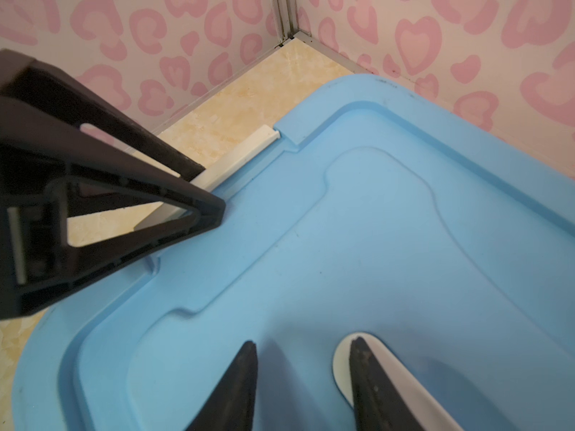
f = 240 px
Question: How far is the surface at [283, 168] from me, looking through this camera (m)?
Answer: 0.137 m

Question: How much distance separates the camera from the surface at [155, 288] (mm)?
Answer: 121 mm

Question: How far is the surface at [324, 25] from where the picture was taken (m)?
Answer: 0.457 m

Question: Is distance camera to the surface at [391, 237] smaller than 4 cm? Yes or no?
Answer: no

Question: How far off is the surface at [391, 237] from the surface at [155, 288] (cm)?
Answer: 11.6 cm

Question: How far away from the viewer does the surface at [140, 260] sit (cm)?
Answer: 12.4 cm

